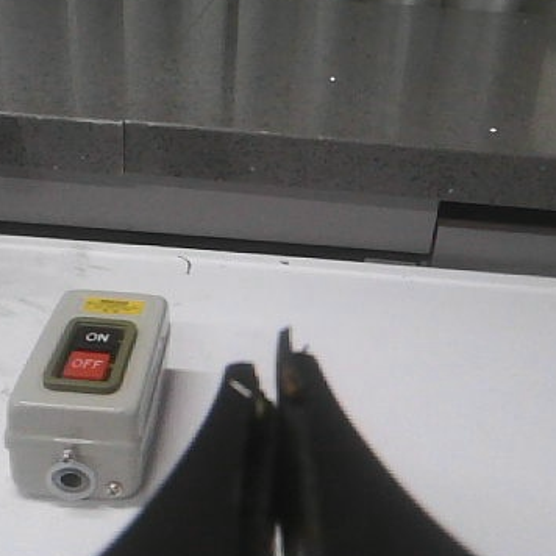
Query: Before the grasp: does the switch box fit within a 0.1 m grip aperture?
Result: yes
